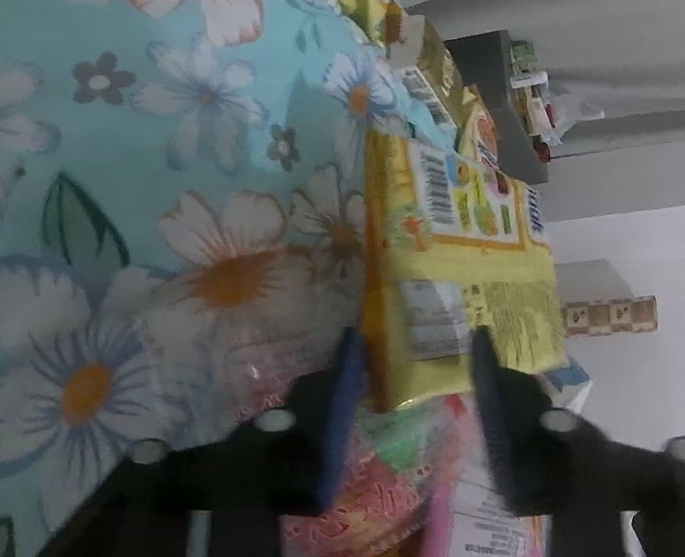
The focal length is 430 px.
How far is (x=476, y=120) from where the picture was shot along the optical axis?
354mm

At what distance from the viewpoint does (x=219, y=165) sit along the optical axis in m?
0.123

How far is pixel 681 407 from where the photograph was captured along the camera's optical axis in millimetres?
1379

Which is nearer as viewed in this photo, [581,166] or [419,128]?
[419,128]

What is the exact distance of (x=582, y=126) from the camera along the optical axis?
139.1 cm

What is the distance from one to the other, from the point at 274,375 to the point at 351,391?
4.6 centimetres

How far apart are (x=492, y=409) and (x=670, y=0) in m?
1.068

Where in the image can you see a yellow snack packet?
(466, 272)

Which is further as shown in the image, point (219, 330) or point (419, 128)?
point (419, 128)

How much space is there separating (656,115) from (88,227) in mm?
1787

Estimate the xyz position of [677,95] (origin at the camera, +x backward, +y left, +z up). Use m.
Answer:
(-1.044, -1.157, 0.628)

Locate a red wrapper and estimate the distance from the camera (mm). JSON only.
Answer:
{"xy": [369, 508], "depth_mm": 118}

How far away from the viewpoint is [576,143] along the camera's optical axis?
1.398 meters

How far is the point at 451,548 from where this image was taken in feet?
0.395

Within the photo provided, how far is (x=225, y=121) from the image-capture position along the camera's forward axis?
0.125m

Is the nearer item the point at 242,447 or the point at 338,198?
the point at 242,447

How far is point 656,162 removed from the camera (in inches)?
47.45

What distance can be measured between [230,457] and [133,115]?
8.6 cm

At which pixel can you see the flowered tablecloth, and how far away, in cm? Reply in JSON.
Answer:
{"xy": [64, 86], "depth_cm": 8.1}

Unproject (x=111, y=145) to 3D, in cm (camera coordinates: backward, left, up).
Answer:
(-9.4, 6.0, 3.2)
